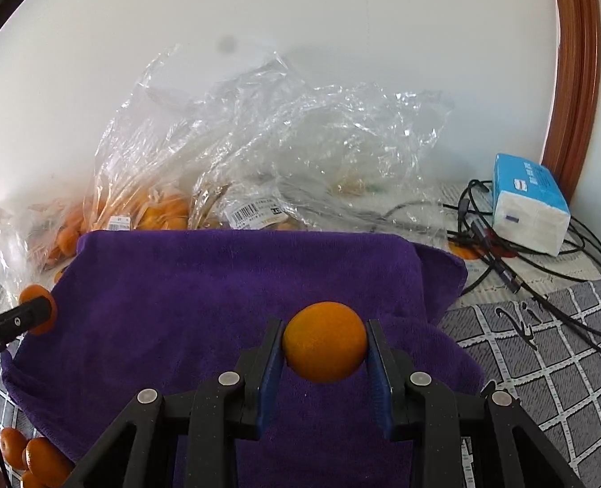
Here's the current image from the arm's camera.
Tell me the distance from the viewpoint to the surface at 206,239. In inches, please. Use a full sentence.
The surface at 206,239 lies at roughly 9.0 inches from the camera.
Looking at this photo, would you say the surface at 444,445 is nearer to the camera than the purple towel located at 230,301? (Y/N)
Y
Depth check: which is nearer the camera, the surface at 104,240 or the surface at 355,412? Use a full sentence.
The surface at 104,240 and the surface at 355,412 differ in depth, and the closer of them is the surface at 355,412.
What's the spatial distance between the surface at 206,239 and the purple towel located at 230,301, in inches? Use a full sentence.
The vector from the surface at 206,239 to the purple towel located at 230,301 has a length of 2.3 inches.
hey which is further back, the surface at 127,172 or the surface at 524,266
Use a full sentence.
In this photo, of the surface at 127,172 and the surface at 524,266, the more distant one is the surface at 127,172.
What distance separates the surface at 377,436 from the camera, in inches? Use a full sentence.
The camera sees the surface at 377,436 at a depth of 4.7 inches.
